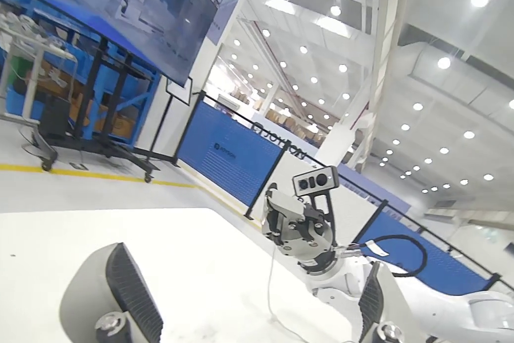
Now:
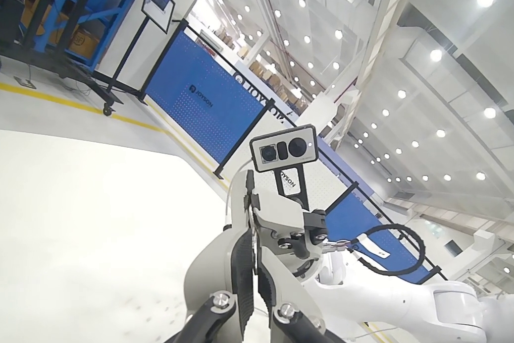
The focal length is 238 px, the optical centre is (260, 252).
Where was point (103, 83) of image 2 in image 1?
[142, 156]
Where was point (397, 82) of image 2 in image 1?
[411, 97]
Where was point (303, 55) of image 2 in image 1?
[313, 94]
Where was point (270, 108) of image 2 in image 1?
[288, 148]
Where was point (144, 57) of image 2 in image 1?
[174, 128]
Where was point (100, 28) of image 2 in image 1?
[135, 112]
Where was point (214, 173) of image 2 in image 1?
[244, 215]
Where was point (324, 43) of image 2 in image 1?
[331, 79]
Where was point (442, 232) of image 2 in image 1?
[498, 235]
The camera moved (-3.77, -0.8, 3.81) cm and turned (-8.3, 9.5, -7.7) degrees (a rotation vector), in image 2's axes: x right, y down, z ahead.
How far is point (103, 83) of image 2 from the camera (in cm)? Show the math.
In image 1: (142, 156)
Lens distortion: too large to triangulate
Depth ≈ 246.6 cm
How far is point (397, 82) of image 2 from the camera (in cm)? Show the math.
In image 1: (411, 97)
Lens distortion: too large to triangulate
Depth ≈ 434.2 cm
